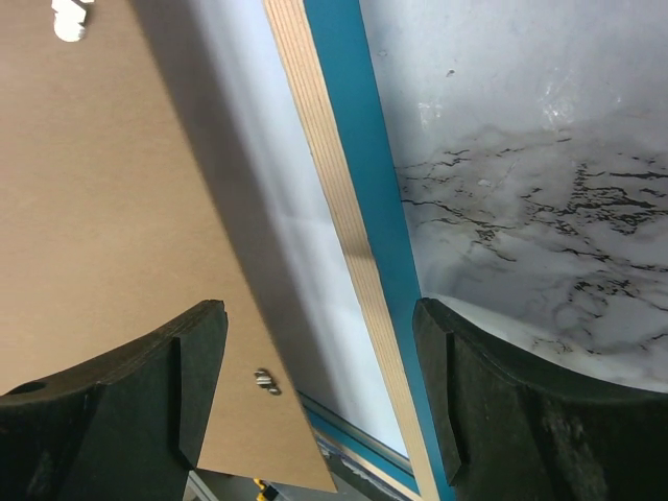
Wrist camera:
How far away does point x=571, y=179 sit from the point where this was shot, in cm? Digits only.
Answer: 10.0
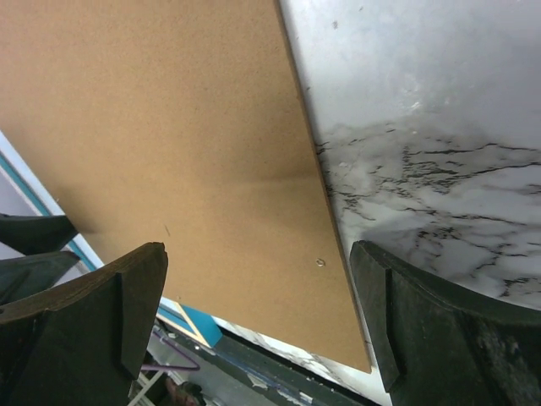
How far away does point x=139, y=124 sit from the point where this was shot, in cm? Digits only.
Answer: 18.7
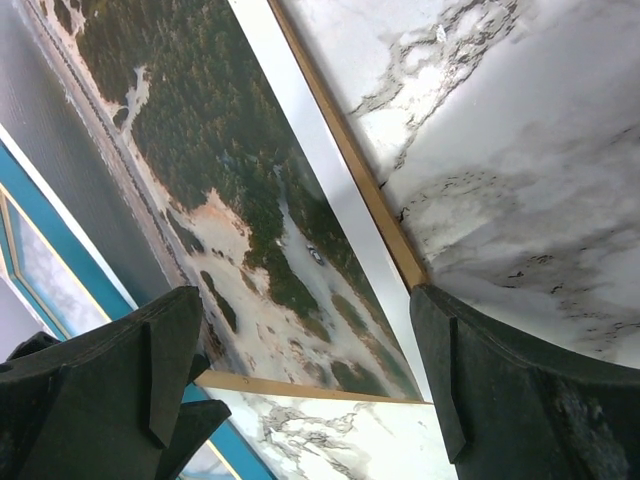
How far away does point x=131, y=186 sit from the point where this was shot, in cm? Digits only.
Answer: 24.9
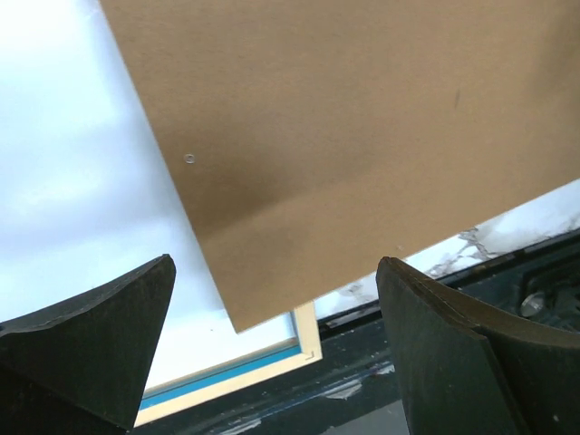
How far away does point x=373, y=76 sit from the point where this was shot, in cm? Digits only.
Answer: 18.7
